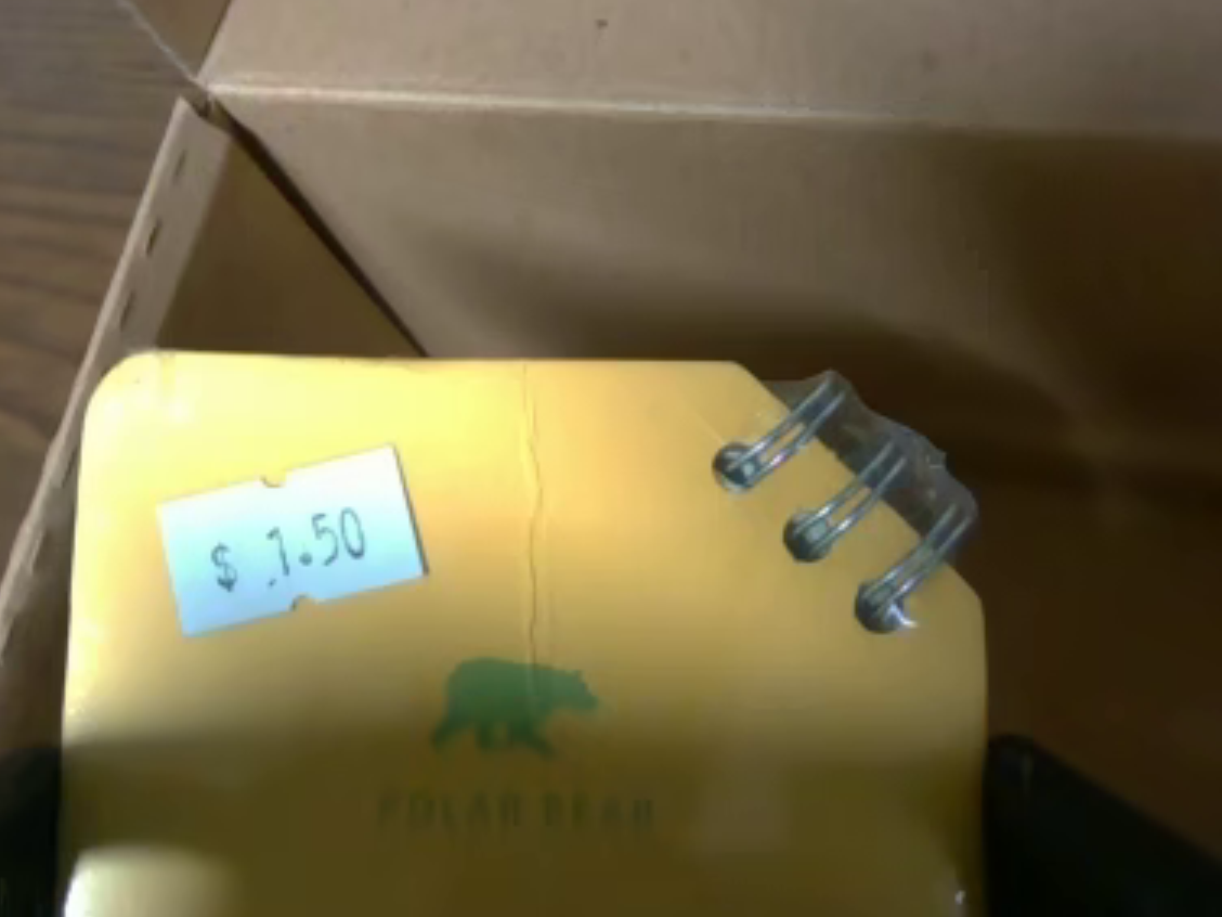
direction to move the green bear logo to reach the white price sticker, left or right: left
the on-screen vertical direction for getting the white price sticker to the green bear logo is down
